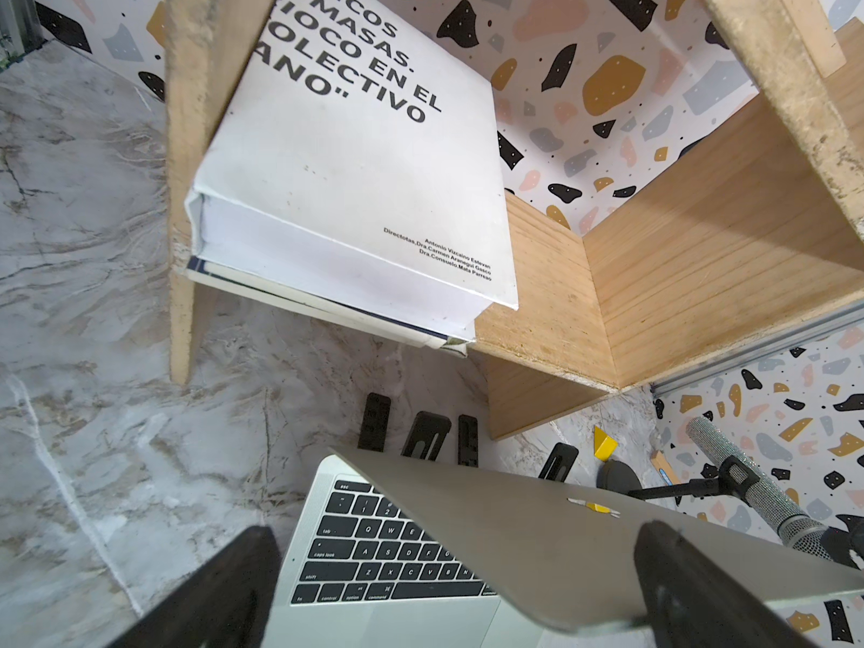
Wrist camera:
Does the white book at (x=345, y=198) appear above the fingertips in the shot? yes
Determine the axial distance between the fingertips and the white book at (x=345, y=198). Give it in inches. approximately 4.5 in
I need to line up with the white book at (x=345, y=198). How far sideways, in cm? left by 5.3 cm
